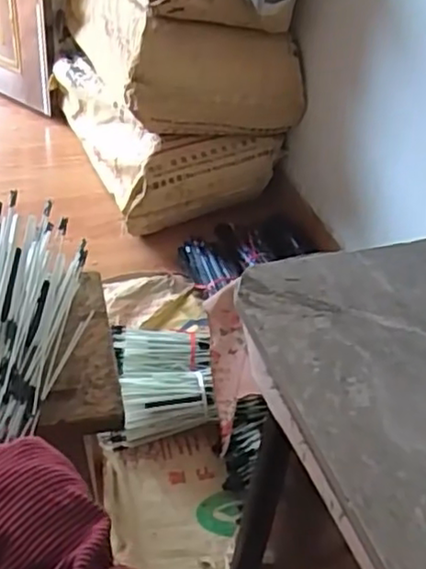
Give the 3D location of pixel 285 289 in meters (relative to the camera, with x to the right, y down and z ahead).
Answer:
(0.050, 0.003, 0.465)

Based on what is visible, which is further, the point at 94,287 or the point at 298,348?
the point at 94,287

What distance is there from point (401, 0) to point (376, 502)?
4.365ft

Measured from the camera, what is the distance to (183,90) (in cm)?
147.2

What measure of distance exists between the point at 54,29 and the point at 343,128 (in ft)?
3.319

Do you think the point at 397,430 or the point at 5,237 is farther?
the point at 5,237

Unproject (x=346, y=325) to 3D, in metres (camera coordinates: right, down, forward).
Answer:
(0.087, 0.026, 0.447)

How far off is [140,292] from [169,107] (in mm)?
425

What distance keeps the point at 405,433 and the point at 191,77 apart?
1.216 meters

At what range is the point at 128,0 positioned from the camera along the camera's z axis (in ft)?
4.819

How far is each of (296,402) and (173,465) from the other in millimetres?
881

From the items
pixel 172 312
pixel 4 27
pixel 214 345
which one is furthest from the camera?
pixel 4 27

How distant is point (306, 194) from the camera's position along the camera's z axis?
179.5cm

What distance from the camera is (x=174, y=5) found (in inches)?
53.85

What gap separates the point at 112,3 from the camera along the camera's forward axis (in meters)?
1.612

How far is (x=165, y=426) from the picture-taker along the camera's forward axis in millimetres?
1215

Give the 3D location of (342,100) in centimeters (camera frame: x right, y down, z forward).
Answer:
(31.3, -44.7, 162.0)

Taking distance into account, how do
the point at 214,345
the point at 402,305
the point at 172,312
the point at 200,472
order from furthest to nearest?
the point at 172,312, the point at 200,472, the point at 214,345, the point at 402,305

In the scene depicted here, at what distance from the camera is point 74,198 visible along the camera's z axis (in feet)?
5.893

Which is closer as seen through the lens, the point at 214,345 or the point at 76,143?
the point at 214,345

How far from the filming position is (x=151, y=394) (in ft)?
4.011

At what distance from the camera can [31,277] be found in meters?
0.747

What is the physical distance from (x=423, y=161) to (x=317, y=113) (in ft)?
0.938
